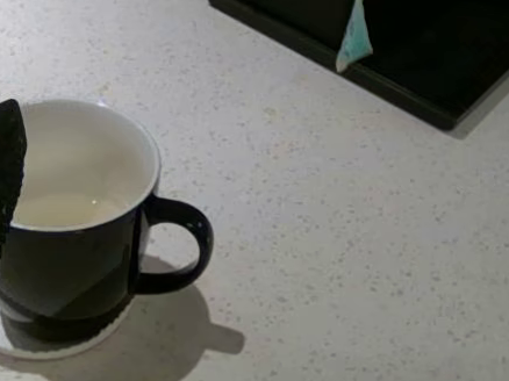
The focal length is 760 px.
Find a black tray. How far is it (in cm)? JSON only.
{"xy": [420, 77], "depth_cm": 58.4}
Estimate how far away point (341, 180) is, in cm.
49.5
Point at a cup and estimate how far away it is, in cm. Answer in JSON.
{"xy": [84, 228], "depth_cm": 31.0}
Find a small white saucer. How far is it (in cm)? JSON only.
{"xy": [48, 338], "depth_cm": 36.8}
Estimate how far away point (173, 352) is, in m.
0.382
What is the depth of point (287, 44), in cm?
60.3
